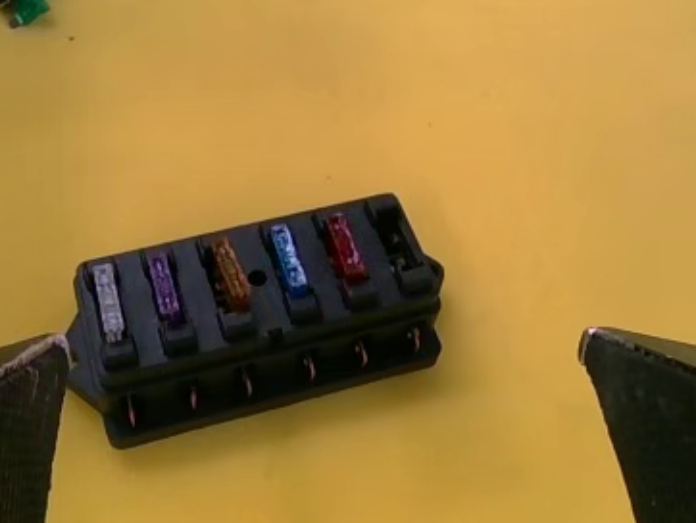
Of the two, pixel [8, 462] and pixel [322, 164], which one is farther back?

Pixel [322, 164]

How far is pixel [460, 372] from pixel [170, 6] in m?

0.174 metres

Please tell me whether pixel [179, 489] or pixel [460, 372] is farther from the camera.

Pixel [460, 372]

